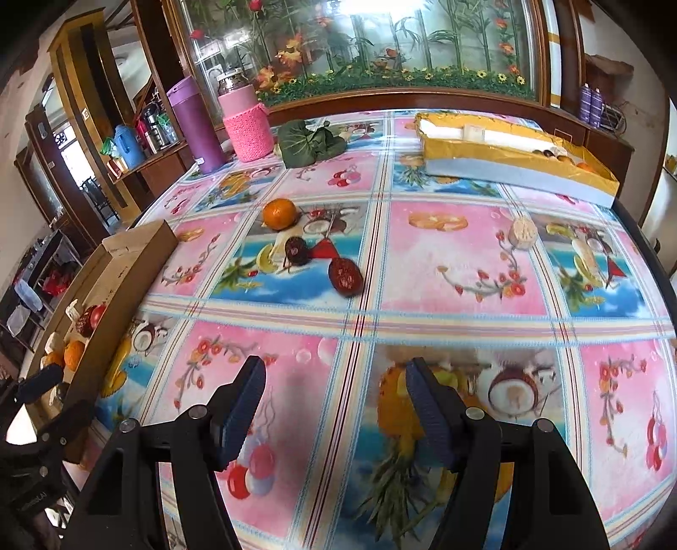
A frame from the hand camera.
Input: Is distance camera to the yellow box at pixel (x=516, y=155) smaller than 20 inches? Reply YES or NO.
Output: YES
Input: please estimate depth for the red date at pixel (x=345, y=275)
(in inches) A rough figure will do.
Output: 7
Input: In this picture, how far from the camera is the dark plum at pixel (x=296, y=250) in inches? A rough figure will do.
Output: 8
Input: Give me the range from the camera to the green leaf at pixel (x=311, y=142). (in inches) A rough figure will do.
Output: 14
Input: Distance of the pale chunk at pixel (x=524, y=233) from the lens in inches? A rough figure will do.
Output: 6
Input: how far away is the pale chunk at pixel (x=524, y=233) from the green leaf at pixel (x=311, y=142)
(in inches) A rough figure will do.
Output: 12
